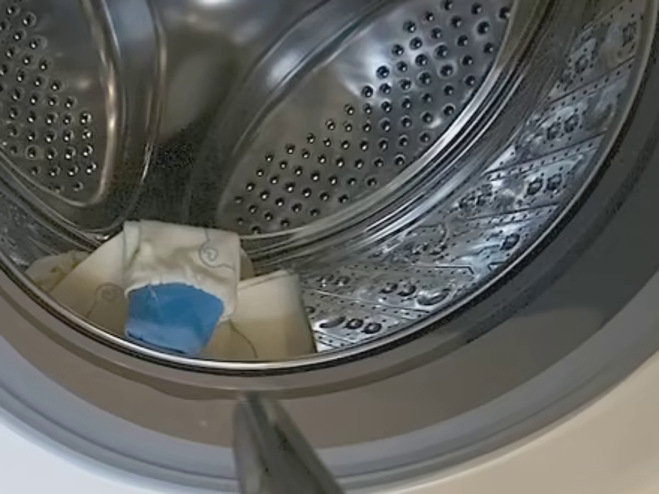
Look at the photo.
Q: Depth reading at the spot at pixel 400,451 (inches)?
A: around 12.9 inches
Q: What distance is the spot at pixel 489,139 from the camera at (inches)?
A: around 24.5 inches
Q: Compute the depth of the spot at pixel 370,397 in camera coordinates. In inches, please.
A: around 13.7 inches
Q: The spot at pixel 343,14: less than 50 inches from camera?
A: yes
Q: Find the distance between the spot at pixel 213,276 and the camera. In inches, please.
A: around 17.0 inches
